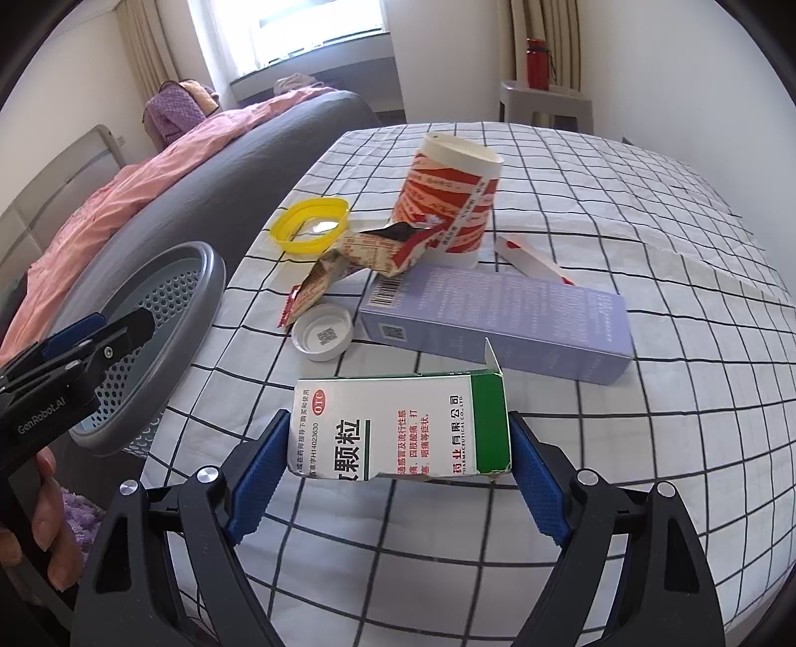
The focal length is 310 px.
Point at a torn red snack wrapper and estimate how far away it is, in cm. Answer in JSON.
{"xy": [391, 250], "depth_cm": 15.6}
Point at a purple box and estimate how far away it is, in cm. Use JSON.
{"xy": [540, 326], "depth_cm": 13.9}
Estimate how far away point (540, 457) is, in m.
0.081
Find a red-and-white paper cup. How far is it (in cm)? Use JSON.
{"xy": [454, 173], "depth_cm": 15.1}
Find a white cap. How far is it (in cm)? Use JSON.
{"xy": [324, 329], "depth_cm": 20.1}
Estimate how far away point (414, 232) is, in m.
0.157
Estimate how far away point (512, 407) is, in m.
0.149
